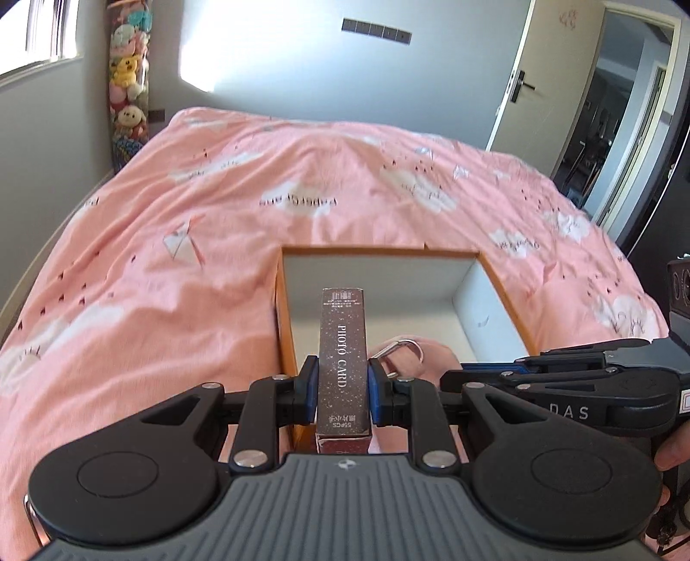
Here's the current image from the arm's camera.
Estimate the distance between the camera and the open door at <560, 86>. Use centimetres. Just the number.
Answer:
164.3
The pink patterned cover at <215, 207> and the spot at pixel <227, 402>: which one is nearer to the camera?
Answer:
spot at pixel <227, 402>
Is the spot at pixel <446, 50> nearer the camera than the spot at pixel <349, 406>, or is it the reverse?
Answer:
spot at pixel <349, 406>
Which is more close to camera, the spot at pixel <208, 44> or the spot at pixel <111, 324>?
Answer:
spot at pixel <111, 324>
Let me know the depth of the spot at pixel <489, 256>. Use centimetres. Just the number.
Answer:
69.7
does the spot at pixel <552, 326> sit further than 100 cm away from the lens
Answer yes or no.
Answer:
No
